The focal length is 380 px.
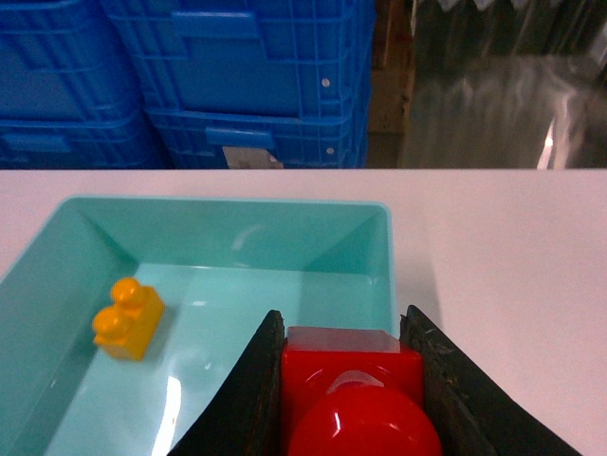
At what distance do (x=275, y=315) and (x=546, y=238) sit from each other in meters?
0.440

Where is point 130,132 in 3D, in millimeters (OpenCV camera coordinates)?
(-272, -161, 578)

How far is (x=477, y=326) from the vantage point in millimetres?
368

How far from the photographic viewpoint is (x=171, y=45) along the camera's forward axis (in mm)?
492

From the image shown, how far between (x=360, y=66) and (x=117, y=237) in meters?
0.451

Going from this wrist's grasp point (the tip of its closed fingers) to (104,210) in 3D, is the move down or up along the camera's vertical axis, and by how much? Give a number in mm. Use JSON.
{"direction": "up", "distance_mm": 50}

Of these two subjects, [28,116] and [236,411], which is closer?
[236,411]

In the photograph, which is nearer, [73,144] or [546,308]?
[546,308]

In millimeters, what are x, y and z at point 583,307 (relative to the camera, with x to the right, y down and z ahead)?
(273, 69, 376)

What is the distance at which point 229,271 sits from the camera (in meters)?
0.421

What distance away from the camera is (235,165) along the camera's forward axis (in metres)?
0.630

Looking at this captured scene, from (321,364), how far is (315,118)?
19.36 inches

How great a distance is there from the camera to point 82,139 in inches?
23.02

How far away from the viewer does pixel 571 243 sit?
16.79 inches

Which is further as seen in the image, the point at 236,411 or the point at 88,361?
the point at 88,361

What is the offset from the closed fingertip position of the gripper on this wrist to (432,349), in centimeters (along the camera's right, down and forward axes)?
(1.9, 0.2, -1.7)

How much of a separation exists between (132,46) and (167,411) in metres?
0.457

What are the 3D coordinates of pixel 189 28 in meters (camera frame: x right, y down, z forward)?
(-0.143, -0.251, 0.453)

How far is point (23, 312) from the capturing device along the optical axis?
0.324m

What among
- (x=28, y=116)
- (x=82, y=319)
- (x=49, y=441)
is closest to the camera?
(x=49, y=441)

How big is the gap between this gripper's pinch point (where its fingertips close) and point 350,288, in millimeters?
298

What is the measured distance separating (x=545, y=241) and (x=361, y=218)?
0.237 meters

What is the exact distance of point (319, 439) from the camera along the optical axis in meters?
0.066

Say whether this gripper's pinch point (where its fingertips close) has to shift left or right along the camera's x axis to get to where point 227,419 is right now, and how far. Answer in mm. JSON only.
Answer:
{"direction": "left", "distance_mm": 23}

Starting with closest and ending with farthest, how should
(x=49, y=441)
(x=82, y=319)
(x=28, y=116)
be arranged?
(x=49, y=441), (x=82, y=319), (x=28, y=116)

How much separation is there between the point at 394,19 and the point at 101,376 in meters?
0.923

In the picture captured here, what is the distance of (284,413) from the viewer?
3.09 inches
